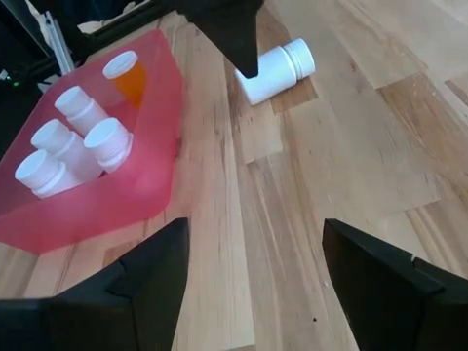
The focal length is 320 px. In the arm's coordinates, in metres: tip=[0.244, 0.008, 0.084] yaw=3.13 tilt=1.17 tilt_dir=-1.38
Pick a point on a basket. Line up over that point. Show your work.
Basket: at (148, 137)
Where the gripper would land: (327, 320)
Error right in the picture ≈ -0.112 m
Error up in the picture ≈ 0.152 m
Picture right, in the arm's axes = (cos(yaw), sin(yaw)) = (cos(3.13), sin(3.13)) = (-1.000, 0.012)
Picture up, in the arm's axes = (-sin(yaw), cos(yaw)) = (-0.012, -1.000)
Move = error right × picture right + error up × picture up = -0.112 × (-1.000, 0.012) + 0.152 × (-0.012, -1.000) = (0.110, -0.153) m
Goal = tip + move = (0.244, 0.008) + (0.110, -0.153) = (0.354, -0.145) m
Distance to move = √(0.110² + (-0.153)²) = 0.188 m
Lined up to begin with (within 0.02 m)? 0.188 ≥ 0.02, so no
